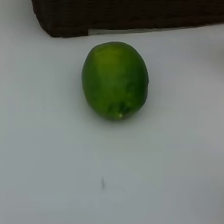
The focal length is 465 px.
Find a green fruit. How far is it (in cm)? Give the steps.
Position in the image: (114, 80)
Opposite edges: (115, 41), (115, 120)
Size in pixels = 120 - 41 = 79 px
Actual size ≈ 7.5 cm
Distance from the camera = focal length × actual size / size in pixels = 465 × 7.5 / 79 = 44.1 cm
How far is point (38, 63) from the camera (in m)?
0.507
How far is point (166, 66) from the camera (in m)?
0.498
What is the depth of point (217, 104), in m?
0.464
